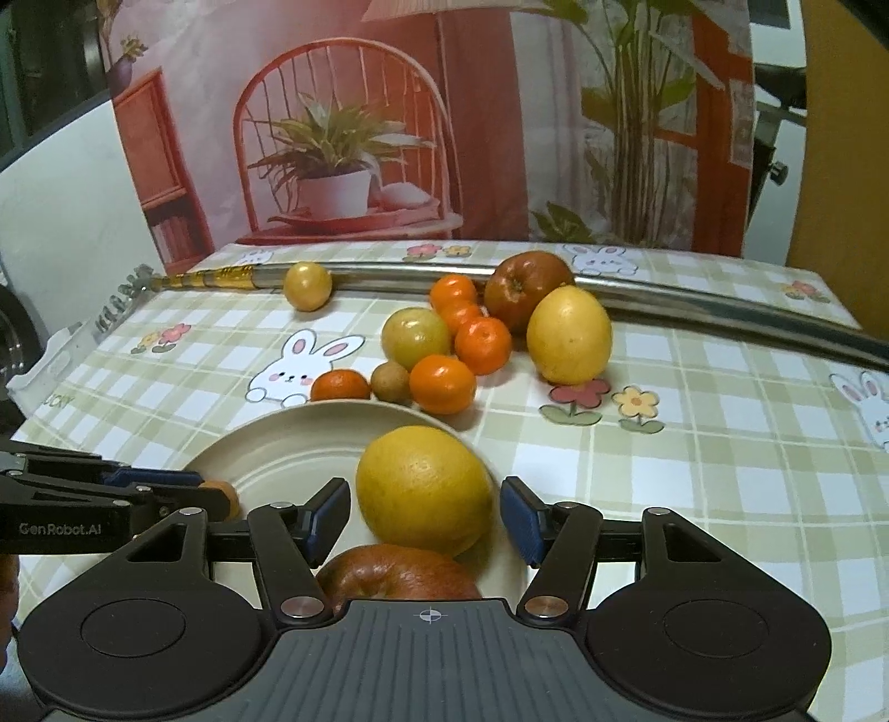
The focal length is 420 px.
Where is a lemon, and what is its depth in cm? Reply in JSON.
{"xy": [569, 327], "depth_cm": 23.1}
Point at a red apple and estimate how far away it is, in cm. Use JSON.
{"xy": [526, 276], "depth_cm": 27.2}
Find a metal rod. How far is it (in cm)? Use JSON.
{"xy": [643, 301], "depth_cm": 29.5}
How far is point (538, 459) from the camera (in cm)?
22.2
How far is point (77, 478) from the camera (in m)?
0.16
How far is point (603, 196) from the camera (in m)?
0.57
